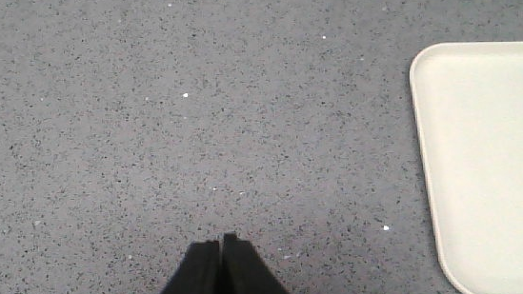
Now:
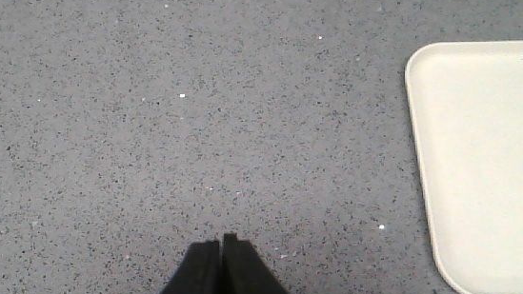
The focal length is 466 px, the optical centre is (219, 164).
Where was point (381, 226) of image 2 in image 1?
[385, 227]
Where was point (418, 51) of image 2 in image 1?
[423, 51]
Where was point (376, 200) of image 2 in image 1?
[380, 201]
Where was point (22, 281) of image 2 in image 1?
[24, 280]
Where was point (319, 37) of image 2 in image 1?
[323, 37]
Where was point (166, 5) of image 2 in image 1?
[169, 4]
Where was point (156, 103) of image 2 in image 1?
[159, 102]
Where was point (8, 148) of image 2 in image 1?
[10, 147]
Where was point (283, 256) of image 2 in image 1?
[286, 257]
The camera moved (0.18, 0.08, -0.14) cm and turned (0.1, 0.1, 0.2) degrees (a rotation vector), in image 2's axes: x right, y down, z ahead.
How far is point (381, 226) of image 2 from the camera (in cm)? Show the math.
Same point in image 1: (385, 227)
Lens distortion: small
Corrected for the turn = (385, 227) rotated by (-0.1, -0.1, -0.2) degrees = (384, 227)
Disparity in x = 384 - 381 = 3 px, too small to triangulate
Depth ≈ 36.4 cm
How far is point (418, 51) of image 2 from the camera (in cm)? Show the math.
Same point in image 1: (423, 51)
Lens distortion: small
Corrected for the turn = (423, 51) rotated by (-0.1, -0.1, -0.2) degrees = (422, 51)
Disparity in x = 422 - 418 = 4 px, too small to triangulate
Depth ≈ 41.2 cm
